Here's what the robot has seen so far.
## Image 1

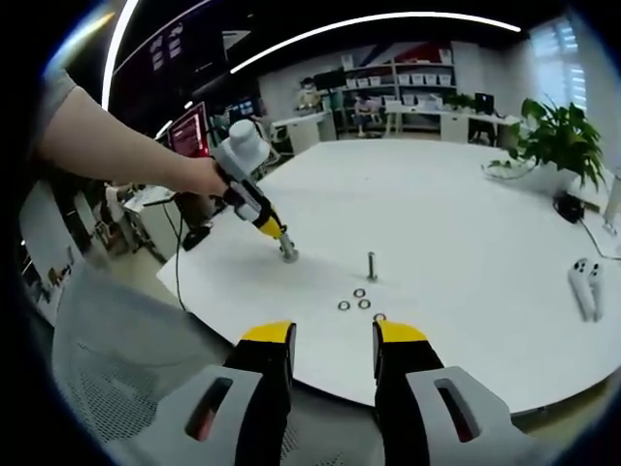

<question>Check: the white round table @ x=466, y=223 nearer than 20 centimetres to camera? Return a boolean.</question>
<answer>False</answer>
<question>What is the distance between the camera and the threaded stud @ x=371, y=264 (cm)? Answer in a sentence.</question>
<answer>From the lens, the threaded stud @ x=371, y=264 is about 31.2 centimetres away.</answer>
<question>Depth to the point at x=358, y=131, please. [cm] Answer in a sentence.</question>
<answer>As far as I can tell, the point at x=358, y=131 is 443.9 centimetres from the camera.</answer>
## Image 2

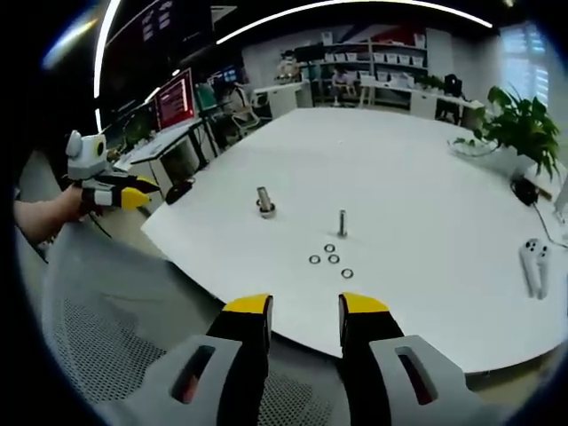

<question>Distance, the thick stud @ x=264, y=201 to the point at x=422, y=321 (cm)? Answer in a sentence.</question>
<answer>Between the thick stud @ x=264, y=201 and the point at x=422, y=321, the distance is 35.7 centimetres.</answer>
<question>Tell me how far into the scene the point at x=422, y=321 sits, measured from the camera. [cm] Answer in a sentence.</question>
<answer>The point at x=422, y=321 has a depth from the camera of 19.0 centimetres.</answer>
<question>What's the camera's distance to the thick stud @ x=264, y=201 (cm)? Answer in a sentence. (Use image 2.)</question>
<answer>Along the camera's viewing axis, the thick stud @ x=264, y=201 is 38.2 centimetres out.</answer>
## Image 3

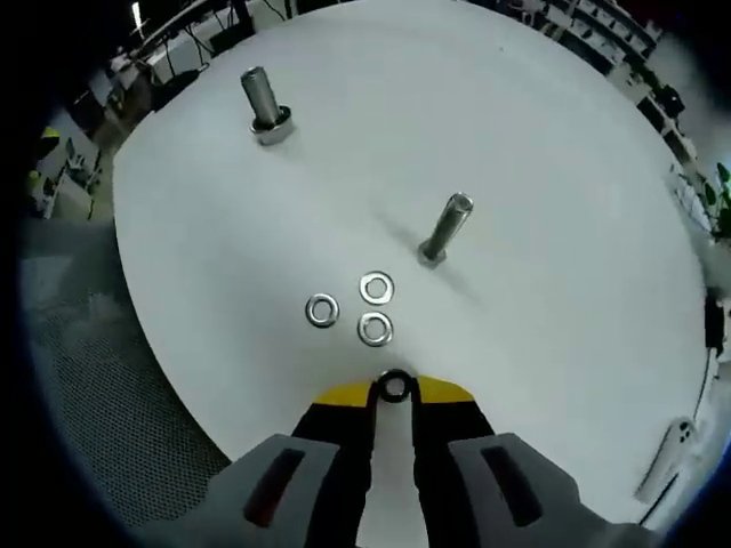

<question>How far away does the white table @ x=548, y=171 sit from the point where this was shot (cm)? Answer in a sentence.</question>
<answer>The camera sees the white table @ x=548, y=171 at a depth of 16.4 centimetres.</answer>
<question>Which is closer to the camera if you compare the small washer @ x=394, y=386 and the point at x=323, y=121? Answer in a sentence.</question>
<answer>Of the small washer @ x=394, y=386 and the point at x=323, y=121, the shallower in depth is the small washer @ x=394, y=386.</answer>
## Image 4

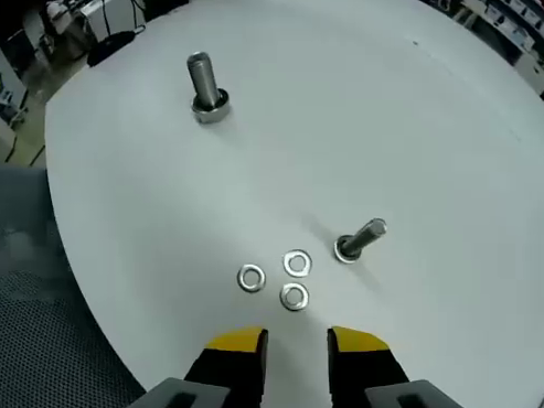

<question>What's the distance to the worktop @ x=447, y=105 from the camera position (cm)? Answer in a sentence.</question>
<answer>The worktop @ x=447, y=105 appears at a camera distance of 22.6 centimetres.</answer>
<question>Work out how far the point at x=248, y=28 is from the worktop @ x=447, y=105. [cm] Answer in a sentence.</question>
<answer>As the crow flies, the point at x=248, y=28 to the worktop @ x=447, y=105 is 31.1 centimetres.</answer>
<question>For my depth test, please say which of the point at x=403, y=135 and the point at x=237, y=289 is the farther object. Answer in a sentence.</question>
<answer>In terms of distance to the camera, between the point at x=403, y=135 and the point at x=237, y=289 the larger belongs to the point at x=403, y=135.</answer>
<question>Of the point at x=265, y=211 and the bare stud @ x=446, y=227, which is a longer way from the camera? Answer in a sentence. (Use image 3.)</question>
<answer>Of the point at x=265, y=211 and the bare stud @ x=446, y=227, the more distant from the viewpoint is the point at x=265, y=211.</answer>
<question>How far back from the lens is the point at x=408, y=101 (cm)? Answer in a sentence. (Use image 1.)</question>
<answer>The camera is separated from the point at x=408, y=101 by 401.2 centimetres.</answer>
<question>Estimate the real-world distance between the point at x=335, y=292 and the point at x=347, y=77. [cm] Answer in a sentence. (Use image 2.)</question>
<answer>The vector from the point at x=335, y=292 to the point at x=347, y=77 has a length of 472.1 centimetres.</answer>
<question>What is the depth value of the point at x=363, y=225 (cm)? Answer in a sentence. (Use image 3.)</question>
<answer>The z-distance from the camera to the point at x=363, y=225 is 14.5 centimetres.</answer>
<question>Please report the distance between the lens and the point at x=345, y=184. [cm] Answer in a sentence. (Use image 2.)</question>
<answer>The point at x=345, y=184 is at a depth of 44.3 centimetres.</answer>
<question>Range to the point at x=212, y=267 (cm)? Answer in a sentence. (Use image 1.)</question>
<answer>The estimated depth of the point at x=212, y=267 from the camera is 44.4 centimetres.</answer>
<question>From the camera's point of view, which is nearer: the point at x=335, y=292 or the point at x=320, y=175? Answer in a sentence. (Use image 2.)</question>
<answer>Measured from the camera, the closer of the point at x=335, y=292 and the point at x=320, y=175 is the point at x=335, y=292.</answer>
